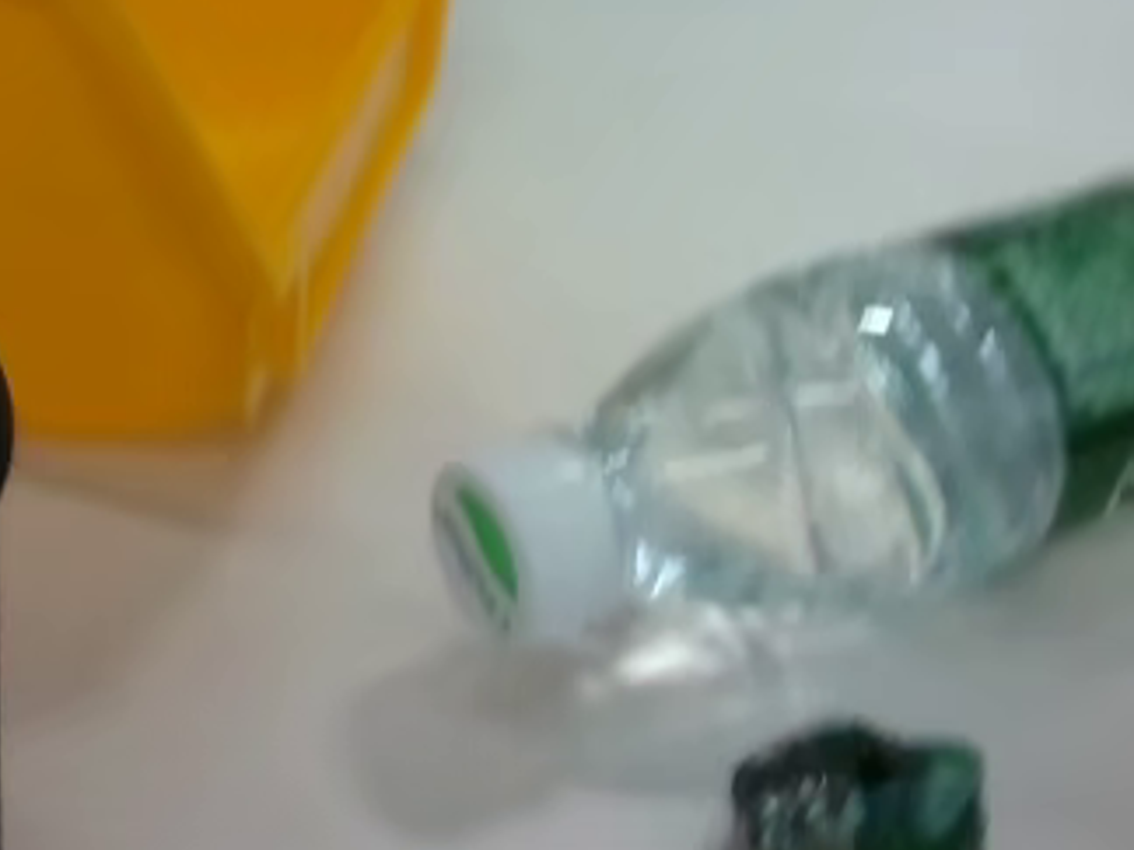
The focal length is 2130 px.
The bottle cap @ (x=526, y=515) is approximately 2.9 centimeters in width.
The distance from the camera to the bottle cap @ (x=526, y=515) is 32.7 centimeters.
